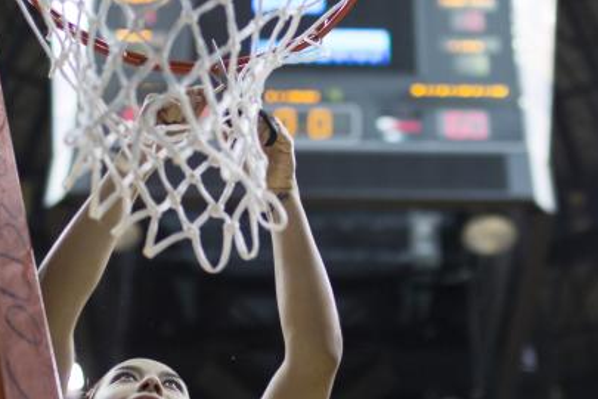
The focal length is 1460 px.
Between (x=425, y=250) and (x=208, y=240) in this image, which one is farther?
(x=425, y=250)

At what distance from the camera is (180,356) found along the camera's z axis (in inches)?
428

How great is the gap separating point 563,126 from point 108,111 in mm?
13668

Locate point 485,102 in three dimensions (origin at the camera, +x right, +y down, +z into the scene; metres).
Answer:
(0.98, -0.51, 7.71)

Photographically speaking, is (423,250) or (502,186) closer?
(502,186)

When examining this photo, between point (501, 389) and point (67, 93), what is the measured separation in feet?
14.9

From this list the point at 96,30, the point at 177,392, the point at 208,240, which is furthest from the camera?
the point at 208,240

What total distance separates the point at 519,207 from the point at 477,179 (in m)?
0.26

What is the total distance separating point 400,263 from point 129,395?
25.4 ft

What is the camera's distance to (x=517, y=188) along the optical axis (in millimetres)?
7374

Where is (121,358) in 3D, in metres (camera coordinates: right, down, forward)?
(-1.35, 1.21, 11.14)

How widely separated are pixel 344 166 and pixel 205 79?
13.4 feet

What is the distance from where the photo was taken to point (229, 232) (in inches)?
138

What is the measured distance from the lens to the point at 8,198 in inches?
104

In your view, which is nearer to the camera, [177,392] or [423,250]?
[177,392]

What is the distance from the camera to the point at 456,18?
8.01 metres

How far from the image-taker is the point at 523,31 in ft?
26.5

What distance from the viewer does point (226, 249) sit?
344 cm

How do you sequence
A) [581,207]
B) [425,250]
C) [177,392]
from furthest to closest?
[581,207] > [425,250] > [177,392]

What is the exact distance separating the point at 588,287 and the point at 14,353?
16200 mm

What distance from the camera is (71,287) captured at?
3215mm

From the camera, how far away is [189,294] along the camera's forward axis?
35.8 ft

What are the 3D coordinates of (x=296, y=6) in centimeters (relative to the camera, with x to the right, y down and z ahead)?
(-1, -55, 422)
